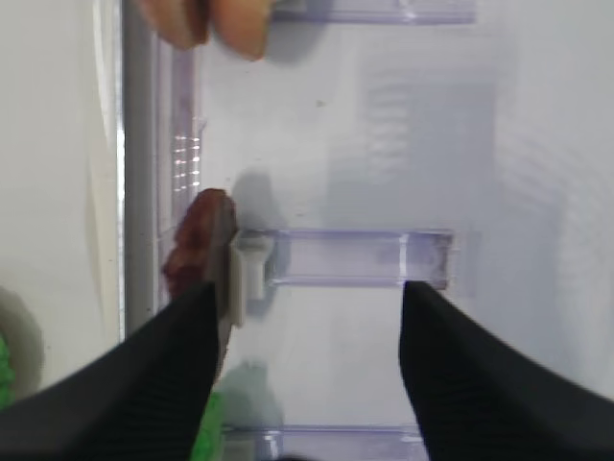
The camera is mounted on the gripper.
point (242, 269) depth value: 0.230 m.
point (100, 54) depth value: 0.257 m.
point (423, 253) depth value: 0.276 m.
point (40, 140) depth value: 0.265 m.
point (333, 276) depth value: 0.280 m.
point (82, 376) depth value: 0.076 m.
